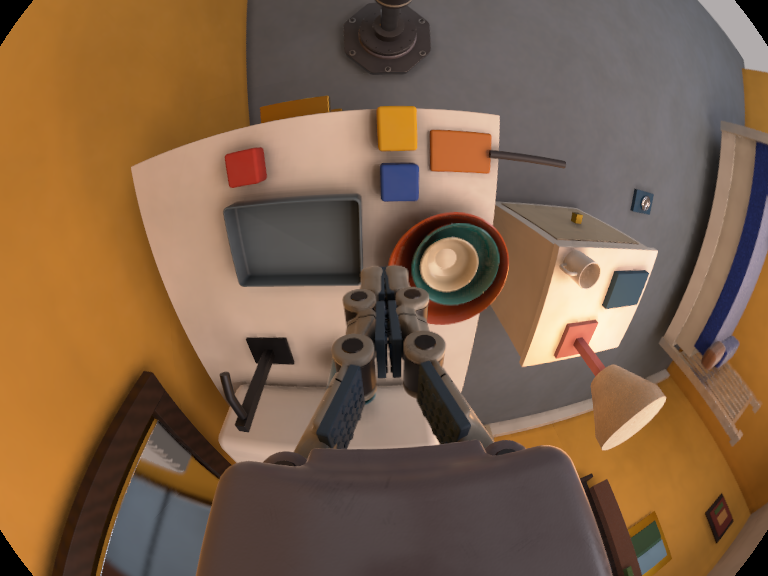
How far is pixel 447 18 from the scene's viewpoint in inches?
29.68

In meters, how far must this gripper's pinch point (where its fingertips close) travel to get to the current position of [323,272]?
0.303

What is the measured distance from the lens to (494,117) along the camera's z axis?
31.3 centimetres

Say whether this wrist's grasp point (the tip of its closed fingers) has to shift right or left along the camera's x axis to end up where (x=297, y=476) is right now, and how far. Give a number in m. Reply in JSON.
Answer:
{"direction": "left", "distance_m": 0.017}

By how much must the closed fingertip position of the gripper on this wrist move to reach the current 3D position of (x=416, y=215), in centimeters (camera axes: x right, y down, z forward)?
(4.7, -11.2, 24.8)

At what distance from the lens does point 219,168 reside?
0.334 meters

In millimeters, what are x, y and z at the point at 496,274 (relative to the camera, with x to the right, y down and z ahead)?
(173, -21, 397)

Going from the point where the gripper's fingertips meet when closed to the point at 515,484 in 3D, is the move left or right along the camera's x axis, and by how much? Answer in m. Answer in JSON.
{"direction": "right", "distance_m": 0.023}

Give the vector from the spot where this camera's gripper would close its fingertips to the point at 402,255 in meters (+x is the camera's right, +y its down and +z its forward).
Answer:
(0.026, -0.054, 0.260)

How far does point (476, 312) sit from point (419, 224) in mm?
174

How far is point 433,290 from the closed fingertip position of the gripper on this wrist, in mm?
285

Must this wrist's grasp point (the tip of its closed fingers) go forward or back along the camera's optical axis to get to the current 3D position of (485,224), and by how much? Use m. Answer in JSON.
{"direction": "forward", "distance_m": 0.203}

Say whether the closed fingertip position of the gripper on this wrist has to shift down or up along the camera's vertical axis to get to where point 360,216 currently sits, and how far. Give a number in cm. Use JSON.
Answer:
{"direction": "up", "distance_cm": 9.9}

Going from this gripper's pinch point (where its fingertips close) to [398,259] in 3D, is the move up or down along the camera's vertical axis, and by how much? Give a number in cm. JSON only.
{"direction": "up", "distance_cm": 4.8}

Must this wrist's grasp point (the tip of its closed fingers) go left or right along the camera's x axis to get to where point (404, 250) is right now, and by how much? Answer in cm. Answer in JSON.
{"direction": "right", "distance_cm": 2.9}

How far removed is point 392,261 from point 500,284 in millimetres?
170

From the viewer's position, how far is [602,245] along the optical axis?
707 millimetres

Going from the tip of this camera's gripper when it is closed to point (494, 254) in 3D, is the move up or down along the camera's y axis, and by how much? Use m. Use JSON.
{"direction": "up", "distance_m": 0.054}

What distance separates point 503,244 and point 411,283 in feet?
0.504

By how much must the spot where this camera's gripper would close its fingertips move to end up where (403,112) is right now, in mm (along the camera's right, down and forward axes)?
(23, -221, 148)
